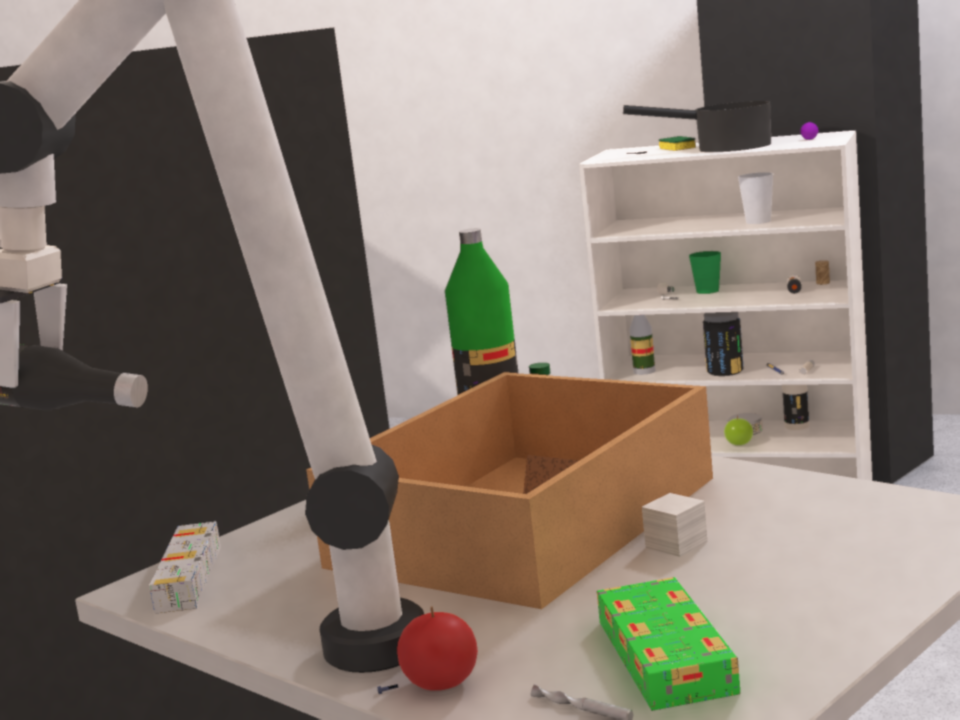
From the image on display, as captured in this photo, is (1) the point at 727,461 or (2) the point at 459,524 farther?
(1) the point at 727,461

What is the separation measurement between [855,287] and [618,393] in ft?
5.136

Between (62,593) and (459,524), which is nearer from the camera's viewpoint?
(459,524)

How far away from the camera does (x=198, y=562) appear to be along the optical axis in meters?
1.539

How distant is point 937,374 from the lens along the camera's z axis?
3.920 meters

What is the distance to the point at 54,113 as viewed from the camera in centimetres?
120.9

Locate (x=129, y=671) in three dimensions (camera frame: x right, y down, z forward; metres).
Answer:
(-0.491, 0.436, 1.919)

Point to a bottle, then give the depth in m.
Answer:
(68, 382), 1.265 m

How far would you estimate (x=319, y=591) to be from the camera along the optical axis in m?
1.508

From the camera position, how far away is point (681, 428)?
1631 millimetres

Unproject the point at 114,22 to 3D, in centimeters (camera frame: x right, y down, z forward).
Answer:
(-31.5, -29.1, 118.1)

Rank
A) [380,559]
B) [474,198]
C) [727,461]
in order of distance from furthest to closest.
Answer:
[474,198], [727,461], [380,559]

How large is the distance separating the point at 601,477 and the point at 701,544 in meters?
0.138

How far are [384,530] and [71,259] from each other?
726mm

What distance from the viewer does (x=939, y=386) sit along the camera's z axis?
3927 mm

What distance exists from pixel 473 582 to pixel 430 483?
113mm

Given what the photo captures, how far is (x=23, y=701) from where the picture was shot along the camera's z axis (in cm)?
180.3

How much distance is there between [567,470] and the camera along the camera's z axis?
143.8 cm
